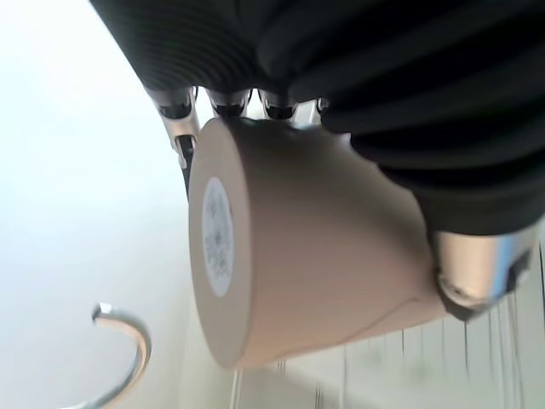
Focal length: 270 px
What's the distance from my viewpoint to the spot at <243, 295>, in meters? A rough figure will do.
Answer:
0.07
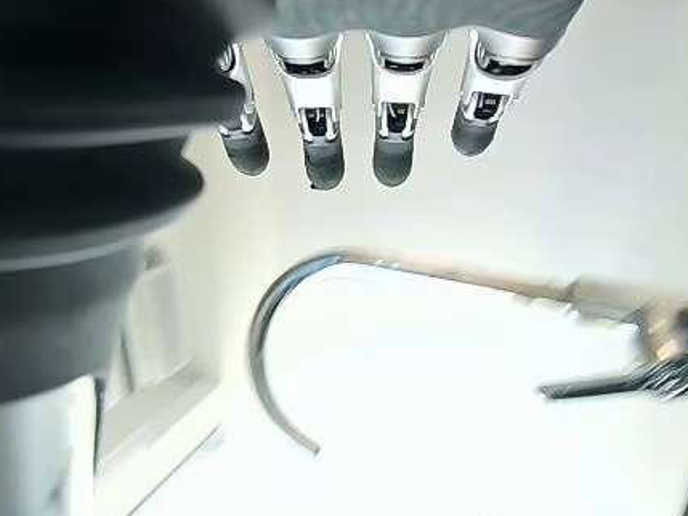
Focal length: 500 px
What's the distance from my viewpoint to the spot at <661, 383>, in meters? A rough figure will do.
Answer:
0.36
